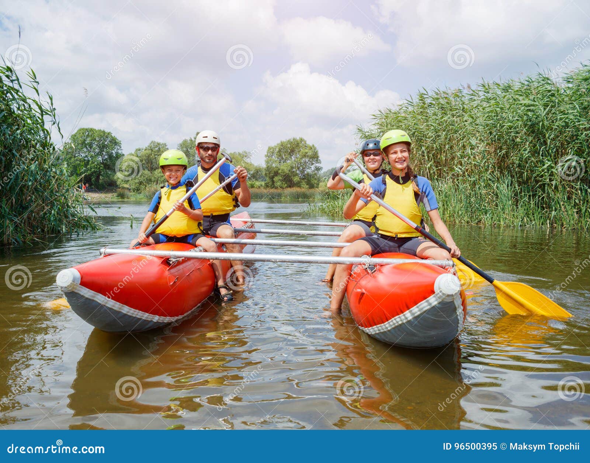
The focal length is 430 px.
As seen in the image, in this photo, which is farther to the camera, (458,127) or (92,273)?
(458,127)

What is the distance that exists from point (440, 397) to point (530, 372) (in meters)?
0.80

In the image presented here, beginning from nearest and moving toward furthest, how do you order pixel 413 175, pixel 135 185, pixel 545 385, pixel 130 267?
pixel 545 385, pixel 130 267, pixel 413 175, pixel 135 185

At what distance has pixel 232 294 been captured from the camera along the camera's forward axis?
204 inches

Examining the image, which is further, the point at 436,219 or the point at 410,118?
the point at 410,118

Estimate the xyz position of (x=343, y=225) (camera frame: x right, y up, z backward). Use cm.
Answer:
(77, 9, -673)

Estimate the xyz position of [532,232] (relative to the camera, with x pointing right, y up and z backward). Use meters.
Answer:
(5.35, -0.03, -9.58)

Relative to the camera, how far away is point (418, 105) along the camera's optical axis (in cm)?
1285

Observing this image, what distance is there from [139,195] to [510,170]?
30.2m

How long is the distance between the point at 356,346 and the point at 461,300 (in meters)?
0.97

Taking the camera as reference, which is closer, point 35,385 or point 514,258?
point 35,385

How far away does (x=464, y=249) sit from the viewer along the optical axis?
7.73 metres

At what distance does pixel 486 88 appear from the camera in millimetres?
11352

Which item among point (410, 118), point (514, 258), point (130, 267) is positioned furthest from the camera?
point (410, 118)

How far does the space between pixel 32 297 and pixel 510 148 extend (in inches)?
414

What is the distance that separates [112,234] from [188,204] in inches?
262

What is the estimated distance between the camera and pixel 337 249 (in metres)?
4.90

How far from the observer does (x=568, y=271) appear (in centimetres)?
583

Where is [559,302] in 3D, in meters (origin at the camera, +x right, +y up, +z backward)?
(2.80, -0.75, -4.50)

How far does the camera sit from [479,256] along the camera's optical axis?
711 centimetres

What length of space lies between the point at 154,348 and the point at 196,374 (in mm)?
684

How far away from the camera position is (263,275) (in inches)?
250

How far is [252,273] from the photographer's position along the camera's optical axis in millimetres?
6559
